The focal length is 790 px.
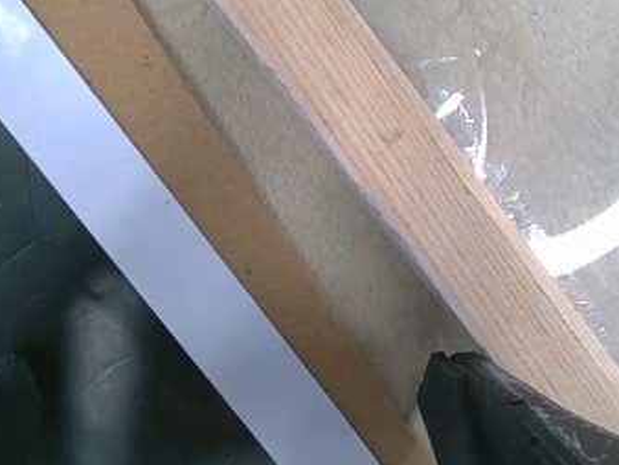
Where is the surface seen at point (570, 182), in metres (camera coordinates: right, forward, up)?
(0.051, 0.156, 0.010)

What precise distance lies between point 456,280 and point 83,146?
0.07m

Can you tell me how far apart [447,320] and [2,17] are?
10.1cm

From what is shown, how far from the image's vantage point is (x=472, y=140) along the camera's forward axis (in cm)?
15.3

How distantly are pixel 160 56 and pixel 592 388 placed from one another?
106mm

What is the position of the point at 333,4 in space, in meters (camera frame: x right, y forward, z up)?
(0.004, 0.146, 0.042)

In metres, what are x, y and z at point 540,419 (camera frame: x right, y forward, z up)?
(0.031, 0.109, -0.026)

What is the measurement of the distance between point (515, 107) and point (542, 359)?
0.05 metres

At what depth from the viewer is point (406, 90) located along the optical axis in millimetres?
149

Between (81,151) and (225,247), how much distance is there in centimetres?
3.2

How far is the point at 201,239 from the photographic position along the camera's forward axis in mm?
148

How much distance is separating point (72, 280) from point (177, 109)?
0.124 ft

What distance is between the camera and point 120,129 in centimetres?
14.3

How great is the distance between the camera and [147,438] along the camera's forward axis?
6.03 inches

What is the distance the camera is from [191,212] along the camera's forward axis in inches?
5.79

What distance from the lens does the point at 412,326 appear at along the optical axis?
157 millimetres

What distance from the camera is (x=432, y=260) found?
15.3cm

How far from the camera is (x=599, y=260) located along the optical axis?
6.27 inches

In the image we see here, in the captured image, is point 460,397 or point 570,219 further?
point 570,219
